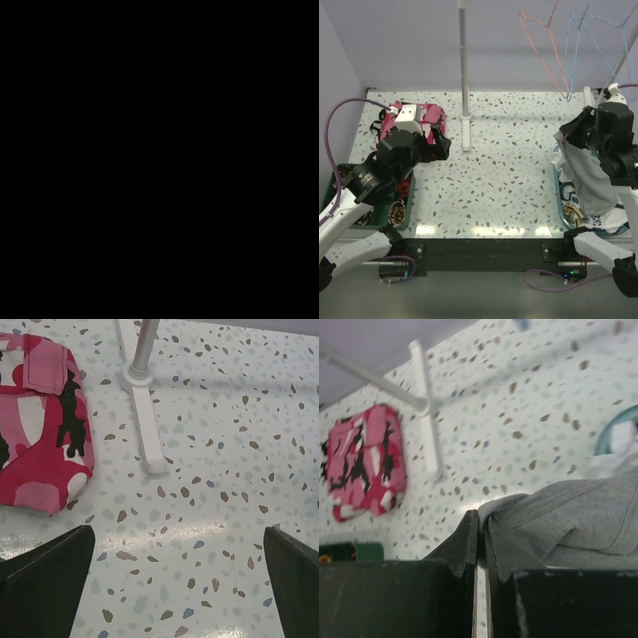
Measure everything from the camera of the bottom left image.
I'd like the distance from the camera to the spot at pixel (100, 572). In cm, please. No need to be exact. about 42cm
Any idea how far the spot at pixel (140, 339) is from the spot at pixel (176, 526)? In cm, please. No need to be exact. about 29cm
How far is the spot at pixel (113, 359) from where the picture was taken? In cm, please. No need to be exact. about 55cm
